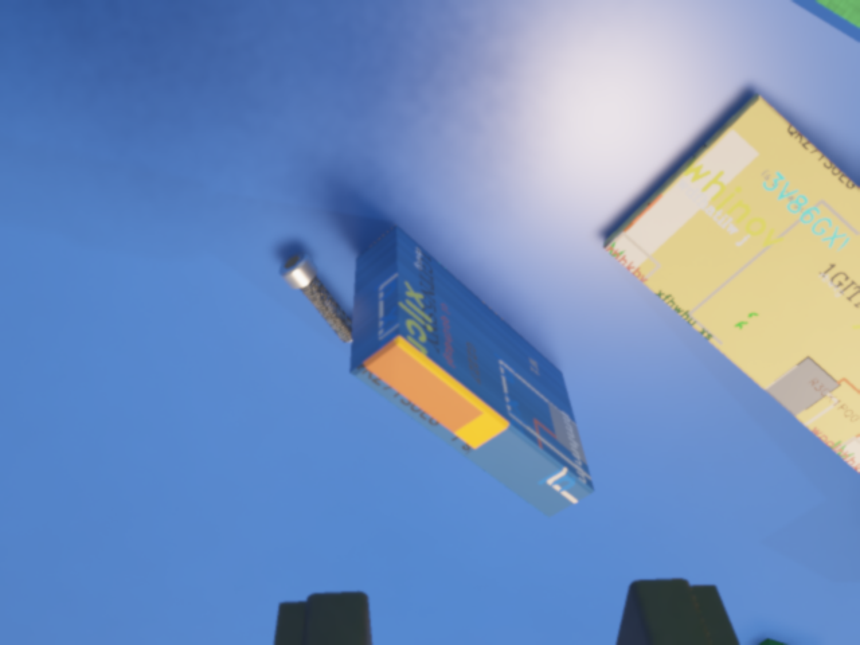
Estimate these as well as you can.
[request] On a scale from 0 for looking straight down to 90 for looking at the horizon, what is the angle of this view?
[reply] 38°
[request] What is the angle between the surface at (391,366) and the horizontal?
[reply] 0°
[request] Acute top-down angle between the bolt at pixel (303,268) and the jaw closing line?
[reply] 62°
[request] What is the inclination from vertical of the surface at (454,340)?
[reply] 0°
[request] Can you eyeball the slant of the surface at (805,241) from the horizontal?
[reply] 20°
